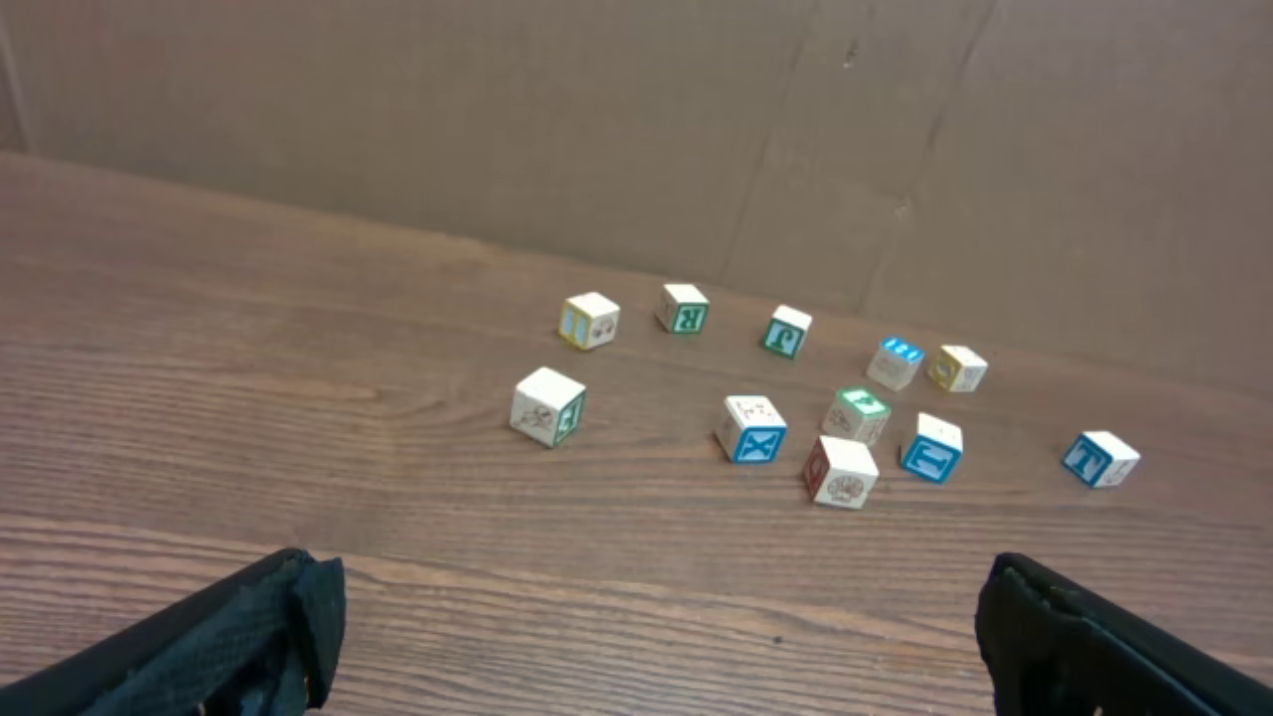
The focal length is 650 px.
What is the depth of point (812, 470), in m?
0.39
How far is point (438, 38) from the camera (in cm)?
53.3
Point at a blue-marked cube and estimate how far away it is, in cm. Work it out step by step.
Pixel: (1102, 458)
Edges: (1084, 479), (1117, 437)
Size in pixels = sqrt((1117 - 1084)**2 + (479 - 437)**2) = 53 px
Actual size ~ 3.9 cm
Depth = focal length * actual size / size in pixels = 650 * 3.9 / 53 = 47.8 cm
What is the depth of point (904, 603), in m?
0.33
